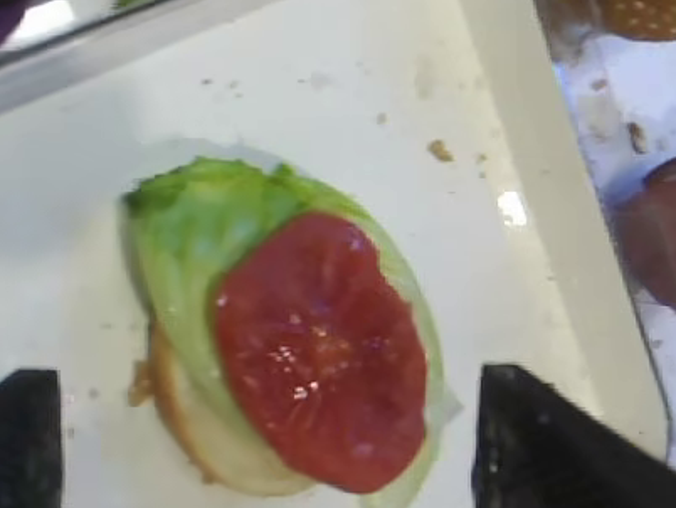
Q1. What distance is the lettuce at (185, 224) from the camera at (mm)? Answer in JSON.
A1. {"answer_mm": 216}

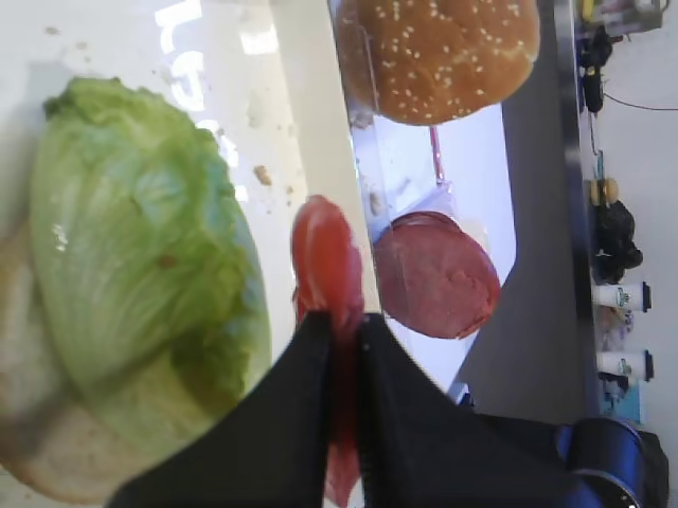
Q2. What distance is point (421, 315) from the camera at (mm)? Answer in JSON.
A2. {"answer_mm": 269}

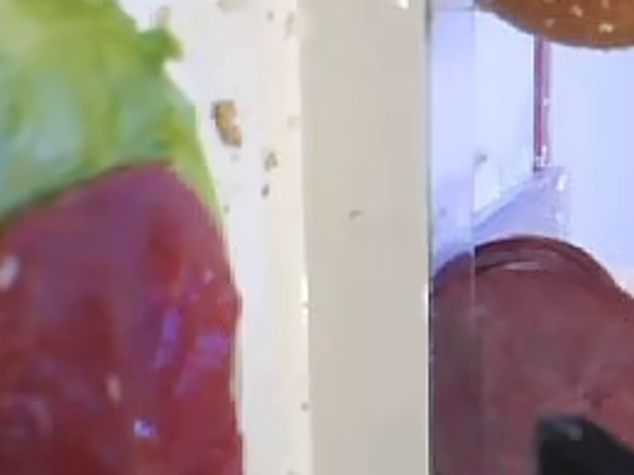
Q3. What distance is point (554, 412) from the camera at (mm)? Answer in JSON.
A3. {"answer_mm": 266}

